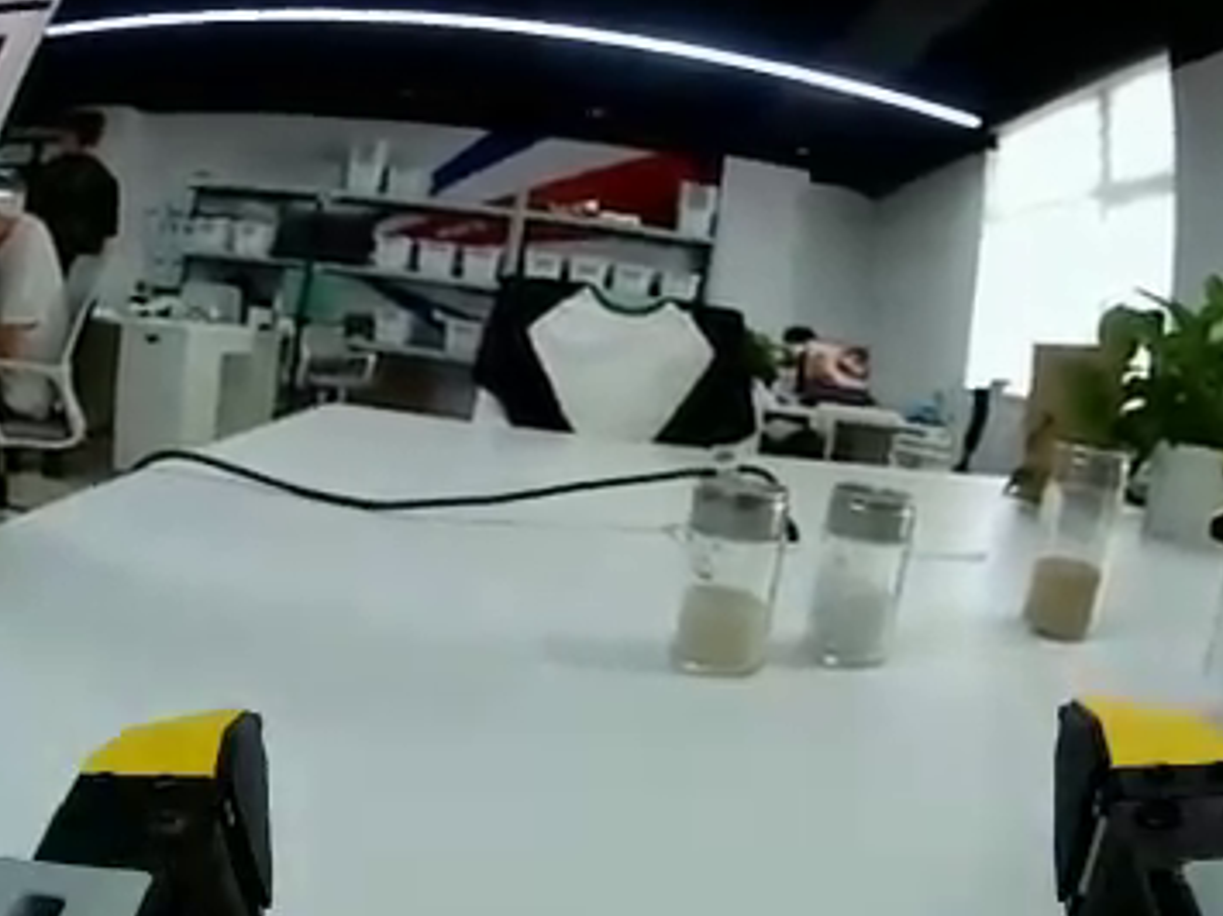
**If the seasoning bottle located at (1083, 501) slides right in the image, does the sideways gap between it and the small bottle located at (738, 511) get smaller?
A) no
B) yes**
A

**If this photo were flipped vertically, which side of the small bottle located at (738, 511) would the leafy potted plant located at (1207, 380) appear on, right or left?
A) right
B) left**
A

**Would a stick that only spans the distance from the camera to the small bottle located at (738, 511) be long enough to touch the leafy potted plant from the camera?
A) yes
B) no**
B

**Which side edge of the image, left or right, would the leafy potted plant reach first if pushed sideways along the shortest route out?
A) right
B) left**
A

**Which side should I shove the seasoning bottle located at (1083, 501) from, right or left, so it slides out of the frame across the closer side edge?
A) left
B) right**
A

